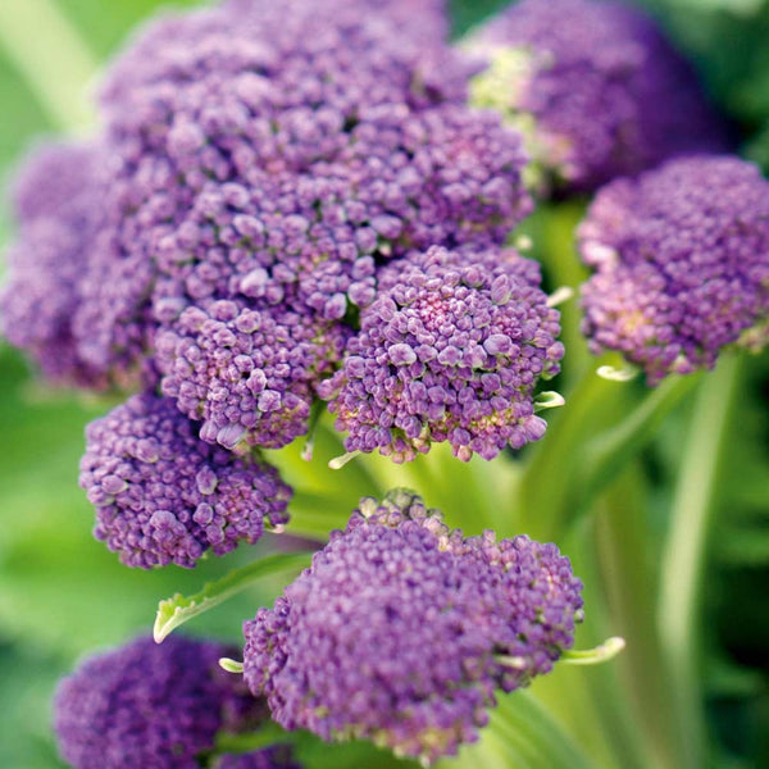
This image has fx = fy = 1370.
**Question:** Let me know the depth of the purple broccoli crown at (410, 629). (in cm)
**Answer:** 16.5 cm.

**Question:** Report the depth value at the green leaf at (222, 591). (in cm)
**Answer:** 19.2 cm.

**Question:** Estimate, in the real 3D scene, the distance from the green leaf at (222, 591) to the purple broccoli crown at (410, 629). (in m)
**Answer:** 0.037 m.

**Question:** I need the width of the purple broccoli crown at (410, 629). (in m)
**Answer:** 0.043 m.

